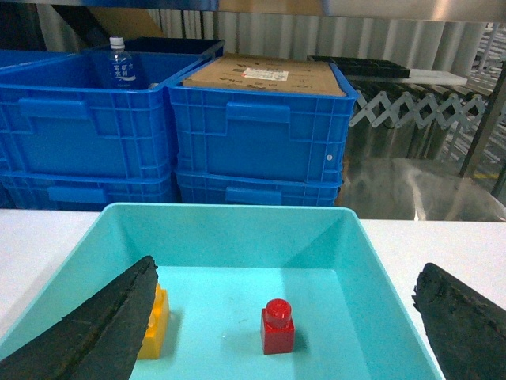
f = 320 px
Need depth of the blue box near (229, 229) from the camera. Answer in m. 0.415 m
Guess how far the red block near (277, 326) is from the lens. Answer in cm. 31.3 cm
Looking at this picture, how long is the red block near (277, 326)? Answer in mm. 59 mm
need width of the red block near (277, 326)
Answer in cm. 3.2 cm
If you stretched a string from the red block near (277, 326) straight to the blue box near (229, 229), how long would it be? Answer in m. 0.144 m
